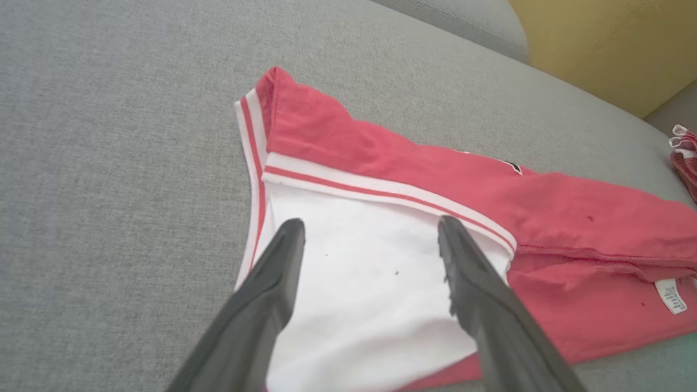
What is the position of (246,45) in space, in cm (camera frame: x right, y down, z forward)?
(-7.5, -11.2, 25.8)

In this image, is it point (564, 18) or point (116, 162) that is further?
point (564, 18)

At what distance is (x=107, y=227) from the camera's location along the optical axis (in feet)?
0.533

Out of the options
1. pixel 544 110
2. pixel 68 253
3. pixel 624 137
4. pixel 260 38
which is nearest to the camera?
pixel 68 253

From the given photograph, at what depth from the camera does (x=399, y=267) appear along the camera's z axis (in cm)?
19.0

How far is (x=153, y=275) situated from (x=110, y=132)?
83mm

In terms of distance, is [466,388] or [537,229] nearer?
[466,388]

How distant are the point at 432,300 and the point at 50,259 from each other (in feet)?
0.581

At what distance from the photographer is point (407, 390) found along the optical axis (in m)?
0.176

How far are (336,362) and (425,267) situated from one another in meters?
0.071

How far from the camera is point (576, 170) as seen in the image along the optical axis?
1.084 ft

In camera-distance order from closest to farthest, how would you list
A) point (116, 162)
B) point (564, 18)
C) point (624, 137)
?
point (116, 162) → point (624, 137) → point (564, 18)

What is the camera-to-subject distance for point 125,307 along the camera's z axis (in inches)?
5.94

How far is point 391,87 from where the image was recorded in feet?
0.958

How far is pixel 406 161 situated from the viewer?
8.97 inches

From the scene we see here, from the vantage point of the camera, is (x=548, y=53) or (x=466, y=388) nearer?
(x=466, y=388)

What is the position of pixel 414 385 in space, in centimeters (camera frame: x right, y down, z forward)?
(3.4, 9.8, 17.4)

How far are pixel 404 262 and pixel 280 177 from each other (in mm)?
84

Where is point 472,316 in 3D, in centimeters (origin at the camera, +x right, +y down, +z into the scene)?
(2.8, 2.8, 7.7)

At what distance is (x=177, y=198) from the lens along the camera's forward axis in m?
0.180

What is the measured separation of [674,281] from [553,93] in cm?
25.7

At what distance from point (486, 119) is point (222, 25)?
23.9 cm

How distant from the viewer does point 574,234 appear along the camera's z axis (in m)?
0.244
